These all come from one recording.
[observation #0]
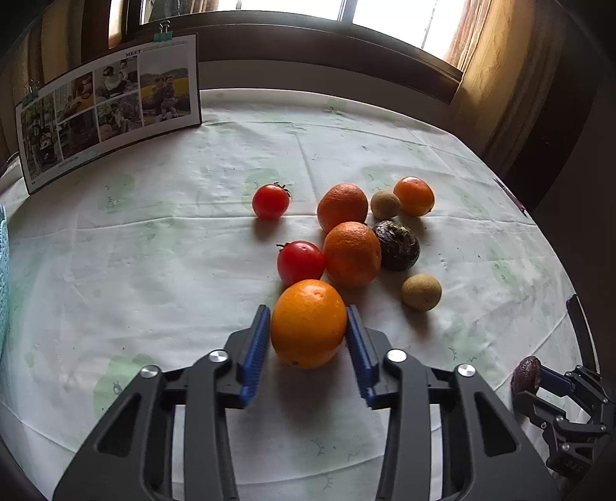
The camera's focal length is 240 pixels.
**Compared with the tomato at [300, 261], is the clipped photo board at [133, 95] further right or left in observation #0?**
Left.

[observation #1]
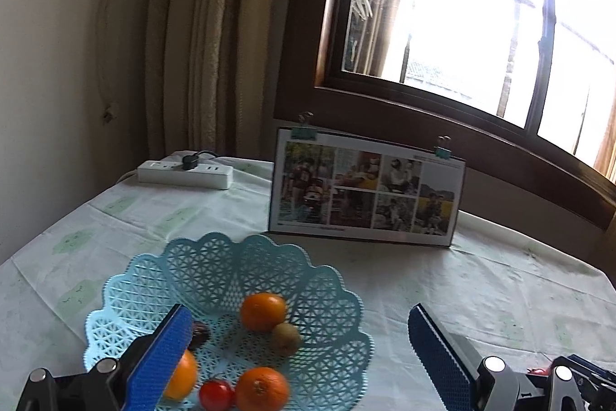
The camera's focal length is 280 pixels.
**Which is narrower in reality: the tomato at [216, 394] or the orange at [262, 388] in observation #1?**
The tomato.

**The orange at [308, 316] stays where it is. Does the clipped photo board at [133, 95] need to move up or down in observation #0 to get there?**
Down.

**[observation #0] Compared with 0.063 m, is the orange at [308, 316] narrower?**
Yes.

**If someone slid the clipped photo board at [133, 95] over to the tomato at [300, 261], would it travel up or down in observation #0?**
Down.

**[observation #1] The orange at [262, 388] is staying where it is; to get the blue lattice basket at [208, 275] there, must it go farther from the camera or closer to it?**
Closer.

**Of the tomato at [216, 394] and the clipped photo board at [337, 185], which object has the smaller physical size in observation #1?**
The tomato.

